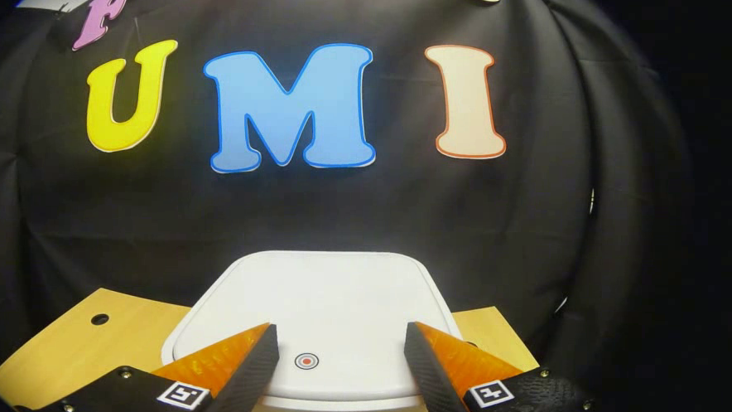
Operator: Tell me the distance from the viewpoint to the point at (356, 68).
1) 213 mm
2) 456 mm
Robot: 2) 456 mm
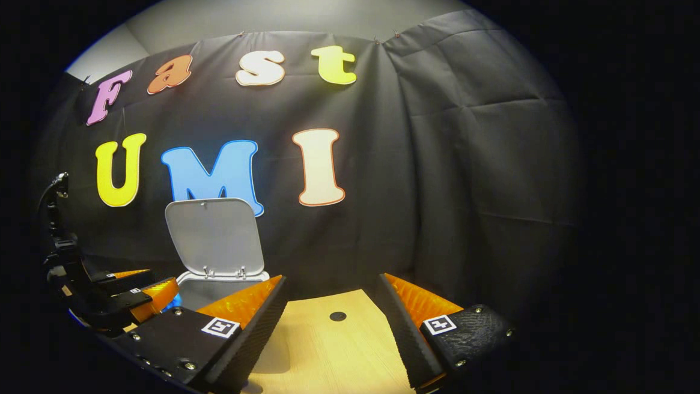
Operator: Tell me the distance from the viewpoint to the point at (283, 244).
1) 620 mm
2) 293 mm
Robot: 1) 620 mm
